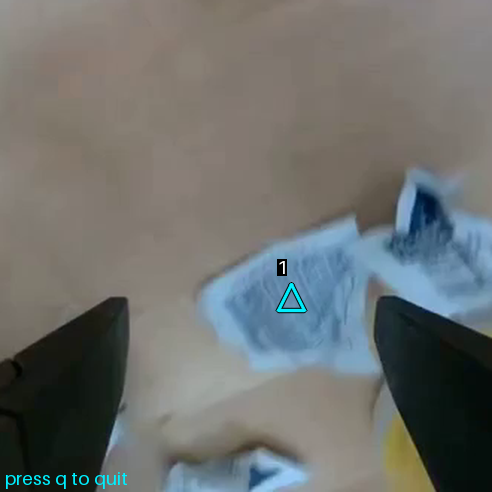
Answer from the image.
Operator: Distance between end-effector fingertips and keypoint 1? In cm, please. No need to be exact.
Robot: 3 cm
